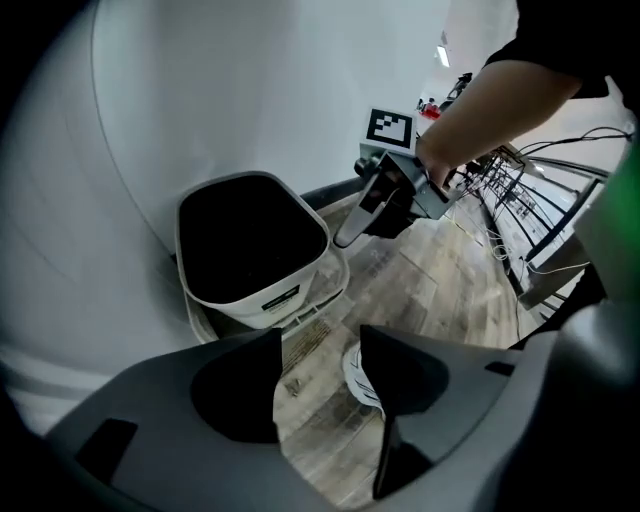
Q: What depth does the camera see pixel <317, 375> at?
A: 11 inches.
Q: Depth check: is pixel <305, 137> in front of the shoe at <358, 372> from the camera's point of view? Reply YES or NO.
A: NO.
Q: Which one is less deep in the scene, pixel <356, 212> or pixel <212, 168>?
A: Pixel <356, 212>.
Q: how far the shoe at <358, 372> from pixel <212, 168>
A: 20 inches.
